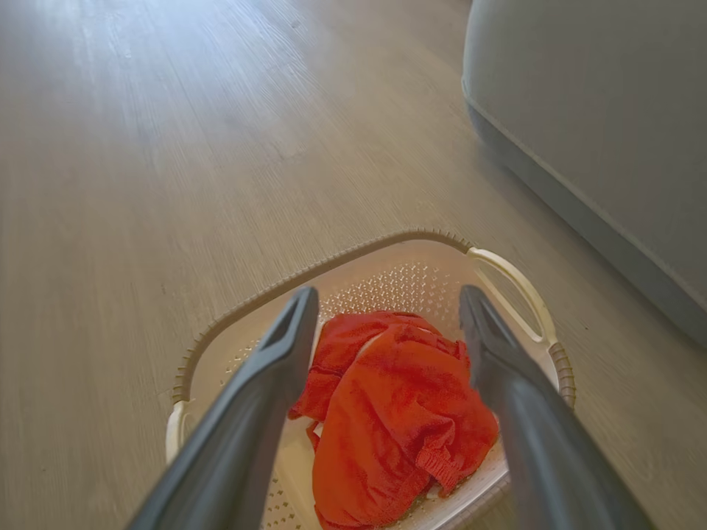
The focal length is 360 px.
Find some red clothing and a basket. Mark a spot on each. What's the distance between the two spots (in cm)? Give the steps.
Red clothing: at (410, 424), depth: about 33.1 cm
Basket: at (403, 273), depth: about 40.0 cm
Difference in the image plane: about 13.5 cm
Depth difference = 40.0 - 33.1 = 6.9 cm
Distance = sqrt(difference in the image plane^2 + depth difference^2) = sqrt(13.5^2 + 6.9^2) = 15.2 cm
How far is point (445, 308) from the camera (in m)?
0.436
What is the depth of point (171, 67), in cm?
82.8
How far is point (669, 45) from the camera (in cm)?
29.4
